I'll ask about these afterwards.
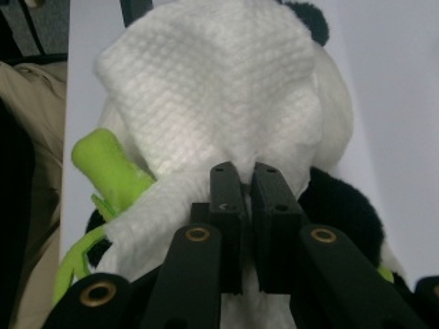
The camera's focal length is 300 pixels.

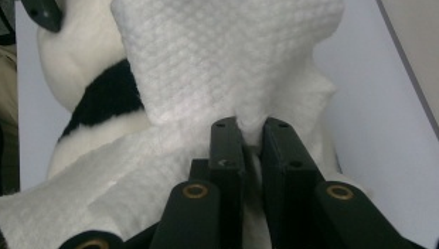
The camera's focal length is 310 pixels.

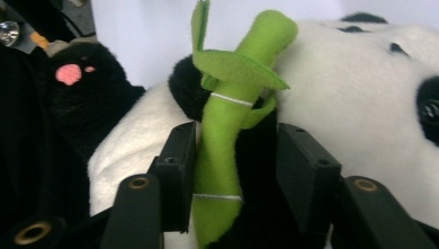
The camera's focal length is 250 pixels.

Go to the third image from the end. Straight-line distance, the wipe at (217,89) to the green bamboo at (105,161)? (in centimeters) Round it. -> 5 centimeters.
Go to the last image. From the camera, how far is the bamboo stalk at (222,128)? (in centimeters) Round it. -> 10 centimeters.
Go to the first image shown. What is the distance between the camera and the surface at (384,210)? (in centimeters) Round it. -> 22 centimeters.
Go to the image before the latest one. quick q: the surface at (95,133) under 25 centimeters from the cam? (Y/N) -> Y.
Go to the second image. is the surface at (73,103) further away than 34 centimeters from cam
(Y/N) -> N.
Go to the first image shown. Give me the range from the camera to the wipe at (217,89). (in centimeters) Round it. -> 11 centimeters.
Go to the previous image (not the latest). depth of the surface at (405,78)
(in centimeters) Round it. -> 25 centimeters.
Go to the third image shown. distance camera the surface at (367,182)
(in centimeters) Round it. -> 7 centimeters.
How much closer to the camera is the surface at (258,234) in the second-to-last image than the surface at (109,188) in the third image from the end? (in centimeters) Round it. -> 3 centimeters.
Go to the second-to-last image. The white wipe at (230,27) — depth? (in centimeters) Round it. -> 9 centimeters.
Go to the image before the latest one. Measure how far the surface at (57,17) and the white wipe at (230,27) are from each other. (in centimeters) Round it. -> 10 centimeters.
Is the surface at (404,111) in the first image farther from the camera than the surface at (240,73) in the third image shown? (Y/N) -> Y.
